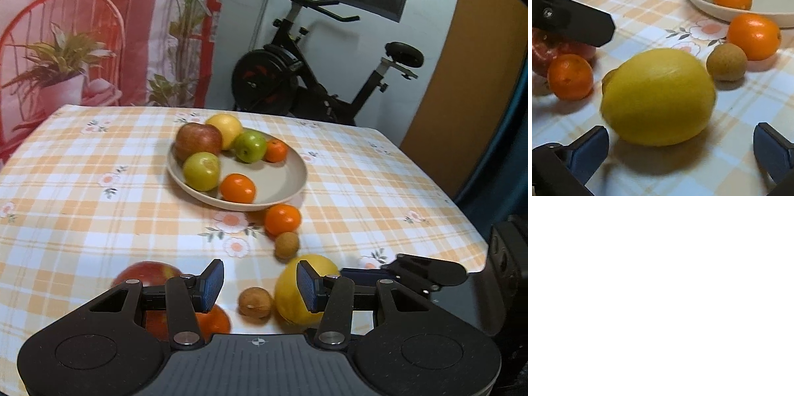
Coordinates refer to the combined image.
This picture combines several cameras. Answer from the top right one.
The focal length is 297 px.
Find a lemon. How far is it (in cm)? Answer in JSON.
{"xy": [658, 96], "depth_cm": 12.9}
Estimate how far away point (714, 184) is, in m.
0.148
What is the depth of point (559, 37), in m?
0.224
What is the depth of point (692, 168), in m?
0.159
